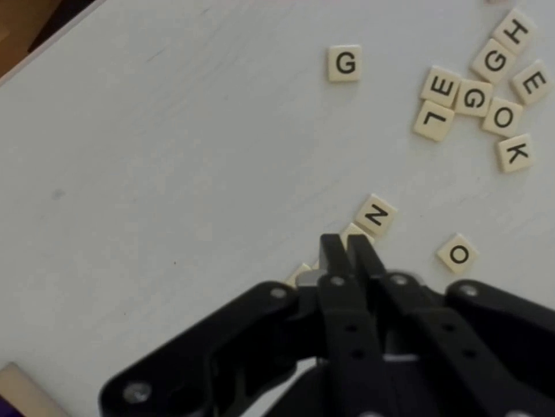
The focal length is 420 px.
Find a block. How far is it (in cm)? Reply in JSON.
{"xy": [433, 123], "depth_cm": 24.2}
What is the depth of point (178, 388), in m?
0.09
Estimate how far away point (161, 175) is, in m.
0.25
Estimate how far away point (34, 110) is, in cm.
24.1
